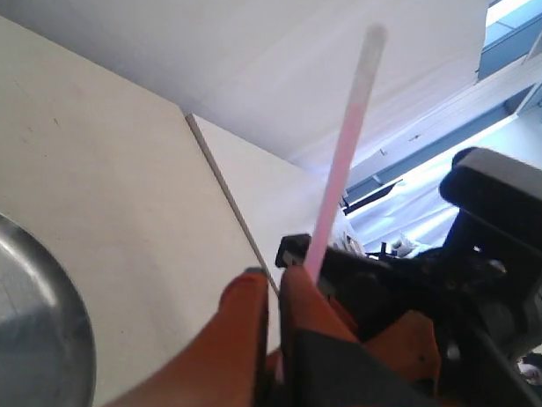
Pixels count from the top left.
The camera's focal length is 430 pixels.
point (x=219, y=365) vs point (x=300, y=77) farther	point (x=300, y=77)
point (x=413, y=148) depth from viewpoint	346.4 centimetres
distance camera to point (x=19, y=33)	59.6 centimetres
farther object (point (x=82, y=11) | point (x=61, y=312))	point (x=82, y=11)
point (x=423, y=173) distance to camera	333.3 centimetres
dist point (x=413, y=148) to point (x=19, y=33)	324.1 centimetres
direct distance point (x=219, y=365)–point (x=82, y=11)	75.8 centimetres
